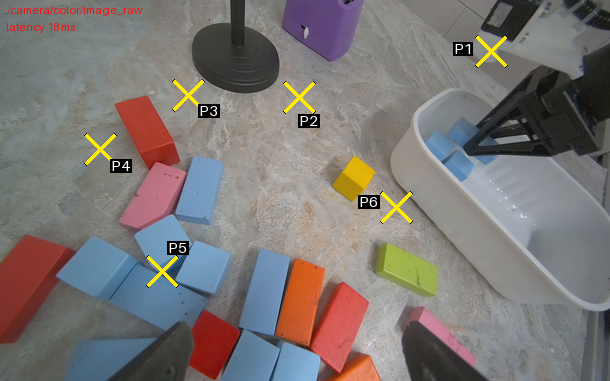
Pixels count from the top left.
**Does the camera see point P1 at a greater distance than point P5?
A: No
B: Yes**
B

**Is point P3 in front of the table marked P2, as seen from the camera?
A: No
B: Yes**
B

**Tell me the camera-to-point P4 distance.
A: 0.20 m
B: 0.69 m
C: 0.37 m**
A

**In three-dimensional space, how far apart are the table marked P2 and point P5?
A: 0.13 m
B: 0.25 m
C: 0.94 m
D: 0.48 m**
B

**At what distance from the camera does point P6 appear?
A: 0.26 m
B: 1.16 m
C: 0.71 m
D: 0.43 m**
A

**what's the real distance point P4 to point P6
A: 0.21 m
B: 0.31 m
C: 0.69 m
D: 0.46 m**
B

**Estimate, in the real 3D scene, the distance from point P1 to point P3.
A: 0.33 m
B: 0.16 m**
A

